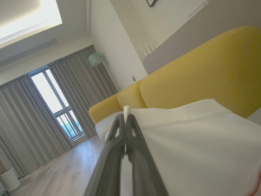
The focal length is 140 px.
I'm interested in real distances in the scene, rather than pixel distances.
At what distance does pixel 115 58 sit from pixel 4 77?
2.514 meters

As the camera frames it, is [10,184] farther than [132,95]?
Yes

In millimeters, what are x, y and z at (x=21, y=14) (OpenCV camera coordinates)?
(-1788, -1374, 2275)

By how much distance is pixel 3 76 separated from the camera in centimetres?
298.0

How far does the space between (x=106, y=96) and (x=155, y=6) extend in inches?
94.79

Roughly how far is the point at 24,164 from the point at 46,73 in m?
2.204

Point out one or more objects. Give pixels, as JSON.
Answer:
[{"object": "white cloth", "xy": [200, 141]}]

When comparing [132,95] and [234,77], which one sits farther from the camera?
[132,95]

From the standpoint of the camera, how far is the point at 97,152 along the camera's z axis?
2.080 meters

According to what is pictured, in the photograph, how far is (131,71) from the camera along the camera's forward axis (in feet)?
7.784

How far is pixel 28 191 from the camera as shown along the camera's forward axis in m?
1.908

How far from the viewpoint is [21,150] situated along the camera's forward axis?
9.828 feet

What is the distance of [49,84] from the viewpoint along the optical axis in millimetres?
3437

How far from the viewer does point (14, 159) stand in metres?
2.933

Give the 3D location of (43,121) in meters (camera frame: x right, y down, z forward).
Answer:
(-2.041, 0.550, 3.214)

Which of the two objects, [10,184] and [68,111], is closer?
[10,184]

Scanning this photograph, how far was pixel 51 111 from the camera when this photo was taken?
3.369 metres

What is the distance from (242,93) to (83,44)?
11.921 feet
